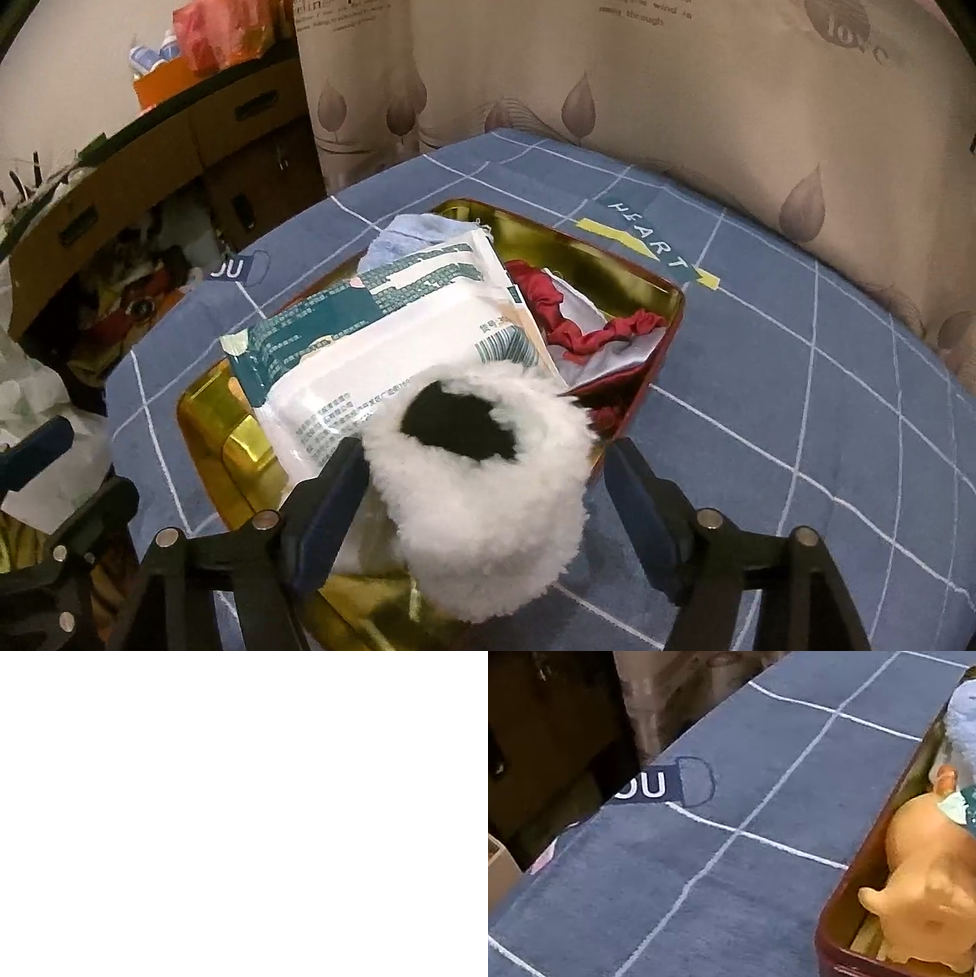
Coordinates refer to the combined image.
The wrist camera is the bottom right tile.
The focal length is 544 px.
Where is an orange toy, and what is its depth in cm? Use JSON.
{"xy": [926, 895], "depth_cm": 19.2}
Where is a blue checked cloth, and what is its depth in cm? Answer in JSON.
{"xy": [670, 905], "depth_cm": 25.7}
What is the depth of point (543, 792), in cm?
79.7
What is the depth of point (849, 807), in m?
0.301
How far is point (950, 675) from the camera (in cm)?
40.8
